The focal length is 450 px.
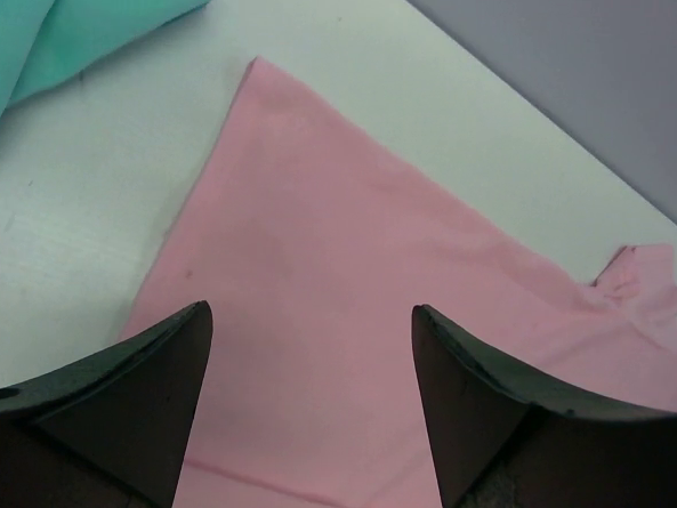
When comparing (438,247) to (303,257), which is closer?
(303,257)

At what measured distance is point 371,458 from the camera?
296 millimetres

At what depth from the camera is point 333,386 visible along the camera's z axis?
11.33 inches

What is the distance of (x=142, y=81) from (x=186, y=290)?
0.120 meters

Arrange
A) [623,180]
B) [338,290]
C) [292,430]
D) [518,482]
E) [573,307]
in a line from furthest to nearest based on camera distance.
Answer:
[623,180] > [573,307] > [338,290] > [292,430] > [518,482]

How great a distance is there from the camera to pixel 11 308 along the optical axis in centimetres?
20.8

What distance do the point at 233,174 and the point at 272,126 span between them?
0.043 m

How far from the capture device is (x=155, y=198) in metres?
0.247

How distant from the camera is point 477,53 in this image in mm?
383

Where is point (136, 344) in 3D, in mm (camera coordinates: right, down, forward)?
(-47, 21, 102)

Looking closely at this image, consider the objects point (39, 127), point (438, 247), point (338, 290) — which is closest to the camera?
point (39, 127)

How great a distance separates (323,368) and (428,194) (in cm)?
15.3

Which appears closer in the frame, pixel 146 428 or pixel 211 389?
pixel 146 428

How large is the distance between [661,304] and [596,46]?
0.305 metres

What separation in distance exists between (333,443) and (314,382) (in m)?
0.041

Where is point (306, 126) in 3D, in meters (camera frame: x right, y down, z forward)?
(-0.021, -0.085, 0.299)

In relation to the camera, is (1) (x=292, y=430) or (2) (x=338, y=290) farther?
(2) (x=338, y=290)

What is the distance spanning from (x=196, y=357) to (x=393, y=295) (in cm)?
20.4

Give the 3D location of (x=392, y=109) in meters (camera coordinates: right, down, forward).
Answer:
(0.040, -0.108, 0.336)

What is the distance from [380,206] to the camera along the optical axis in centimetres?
32.1

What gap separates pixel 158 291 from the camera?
9.53 inches

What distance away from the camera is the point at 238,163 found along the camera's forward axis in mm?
272

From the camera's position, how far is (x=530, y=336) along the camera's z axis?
0.385 m
